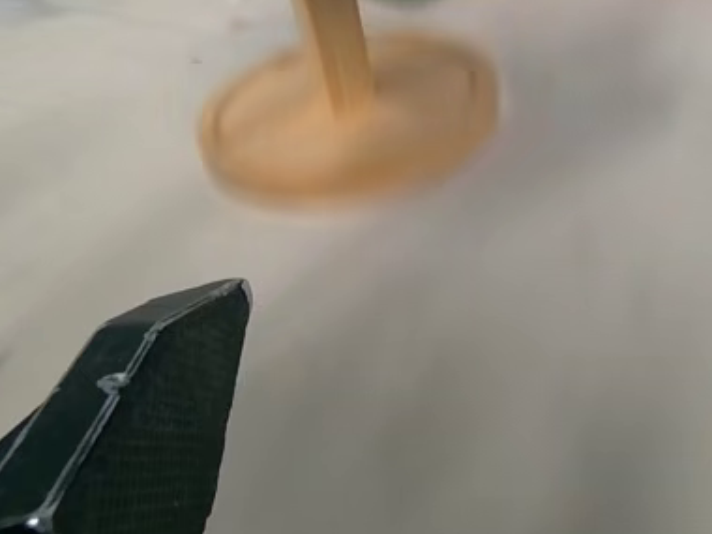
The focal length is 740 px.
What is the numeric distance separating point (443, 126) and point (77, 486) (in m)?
0.224

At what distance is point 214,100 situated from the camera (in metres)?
0.338

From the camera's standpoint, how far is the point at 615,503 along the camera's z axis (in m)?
0.151

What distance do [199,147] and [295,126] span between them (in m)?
0.043

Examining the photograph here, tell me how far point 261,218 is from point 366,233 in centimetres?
4.2

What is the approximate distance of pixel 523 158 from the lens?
10.07 inches

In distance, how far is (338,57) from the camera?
0.278m

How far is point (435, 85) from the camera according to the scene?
0.294m

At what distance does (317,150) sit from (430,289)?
8.7 centimetres

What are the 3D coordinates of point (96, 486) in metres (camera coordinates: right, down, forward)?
(-0.021, 0.018, 0.065)

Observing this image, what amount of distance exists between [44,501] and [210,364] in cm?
3.1

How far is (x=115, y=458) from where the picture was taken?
67mm

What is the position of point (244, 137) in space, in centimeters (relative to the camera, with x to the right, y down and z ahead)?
(-4.4, -5.1, 29.6)

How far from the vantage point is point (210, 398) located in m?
0.089

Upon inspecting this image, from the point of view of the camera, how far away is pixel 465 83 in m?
0.290

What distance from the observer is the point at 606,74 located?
0.286m

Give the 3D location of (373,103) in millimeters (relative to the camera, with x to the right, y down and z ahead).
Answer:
(7, -65, 293)
